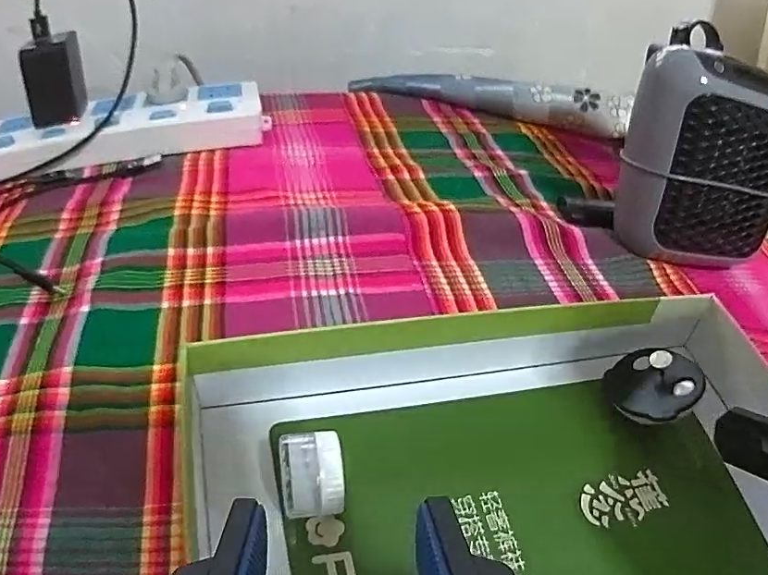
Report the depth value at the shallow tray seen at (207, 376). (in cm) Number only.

20.3

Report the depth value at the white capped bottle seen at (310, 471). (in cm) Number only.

17.1

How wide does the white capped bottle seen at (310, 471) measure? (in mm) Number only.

21

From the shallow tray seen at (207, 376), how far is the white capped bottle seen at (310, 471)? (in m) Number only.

0.058

